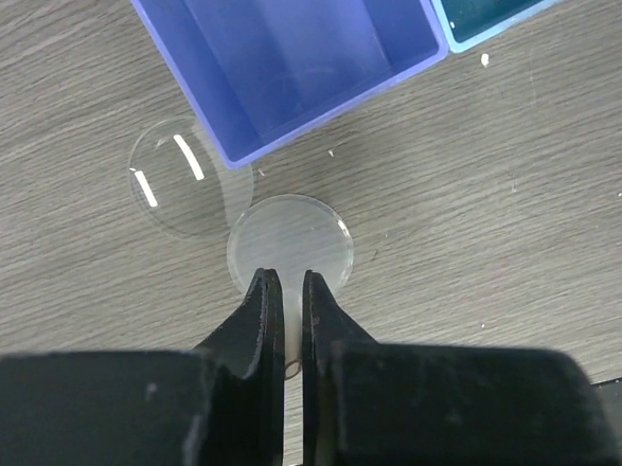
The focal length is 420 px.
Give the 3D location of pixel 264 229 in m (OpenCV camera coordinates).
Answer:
(-0.023, -0.002, 0.207)

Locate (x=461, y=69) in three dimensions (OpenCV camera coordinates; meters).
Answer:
(0.068, -0.074, 0.189)

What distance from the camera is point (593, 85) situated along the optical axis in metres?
0.19

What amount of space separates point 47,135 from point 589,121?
0.26 m

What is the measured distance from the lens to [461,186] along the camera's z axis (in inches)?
8.05

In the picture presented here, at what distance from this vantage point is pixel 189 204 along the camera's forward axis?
20.4cm

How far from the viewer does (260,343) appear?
3.28 inches

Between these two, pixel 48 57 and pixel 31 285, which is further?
pixel 31 285

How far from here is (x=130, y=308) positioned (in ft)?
0.72

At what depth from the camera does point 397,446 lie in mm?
30

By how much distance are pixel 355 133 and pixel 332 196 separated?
32 mm

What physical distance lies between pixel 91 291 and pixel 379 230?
154 millimetres

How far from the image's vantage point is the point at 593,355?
0.765ft

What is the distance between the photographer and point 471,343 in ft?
0.75

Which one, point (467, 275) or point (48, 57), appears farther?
point (467, 275)

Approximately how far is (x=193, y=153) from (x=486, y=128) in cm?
13.9

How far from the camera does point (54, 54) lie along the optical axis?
18.3cm

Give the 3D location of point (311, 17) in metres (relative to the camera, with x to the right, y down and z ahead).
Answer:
(0.000, -0.094, 0.180)

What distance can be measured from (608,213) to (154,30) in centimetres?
22.0

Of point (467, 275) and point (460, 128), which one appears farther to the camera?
point (467, 275)

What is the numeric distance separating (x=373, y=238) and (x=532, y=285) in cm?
8.9
